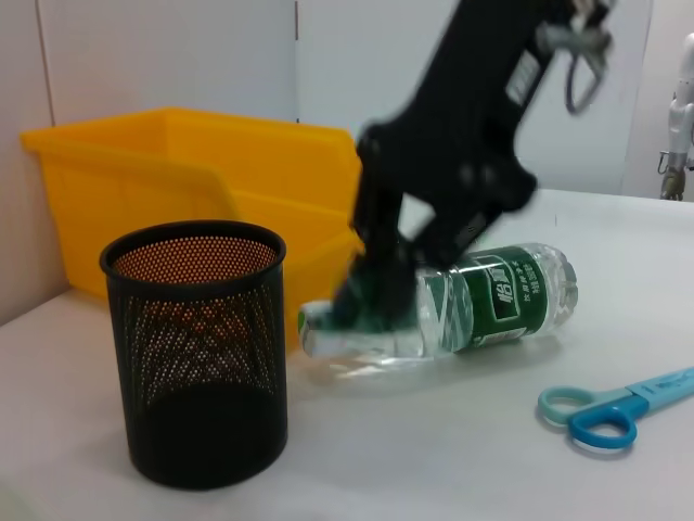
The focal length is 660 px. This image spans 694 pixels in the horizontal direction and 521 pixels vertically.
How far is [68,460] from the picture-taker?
33.0cm

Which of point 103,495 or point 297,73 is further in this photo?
point 297,73

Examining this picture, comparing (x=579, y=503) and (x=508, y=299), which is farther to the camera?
(x=508, y=299)

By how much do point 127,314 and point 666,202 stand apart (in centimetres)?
62.8

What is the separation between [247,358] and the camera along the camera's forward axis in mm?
300

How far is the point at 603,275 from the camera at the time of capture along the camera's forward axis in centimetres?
54.2

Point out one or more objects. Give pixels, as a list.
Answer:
- black mesh pen holder [201, 352]

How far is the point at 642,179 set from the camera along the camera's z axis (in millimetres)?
2345

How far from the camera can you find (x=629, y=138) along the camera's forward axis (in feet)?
2.473

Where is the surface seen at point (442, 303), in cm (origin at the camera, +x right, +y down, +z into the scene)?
(6.2, 2.4, 39.5)

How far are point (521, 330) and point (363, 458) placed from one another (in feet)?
0.467

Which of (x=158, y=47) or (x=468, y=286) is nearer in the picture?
(x=468, y=286)

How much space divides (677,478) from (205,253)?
256 millimetres

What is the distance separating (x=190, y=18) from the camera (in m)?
0.616

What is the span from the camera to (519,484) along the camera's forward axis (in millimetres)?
313

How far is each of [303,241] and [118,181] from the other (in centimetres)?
14.7

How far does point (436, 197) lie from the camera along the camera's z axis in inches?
10.67

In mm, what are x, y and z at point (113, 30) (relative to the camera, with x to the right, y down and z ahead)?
(-178, -183, 526)
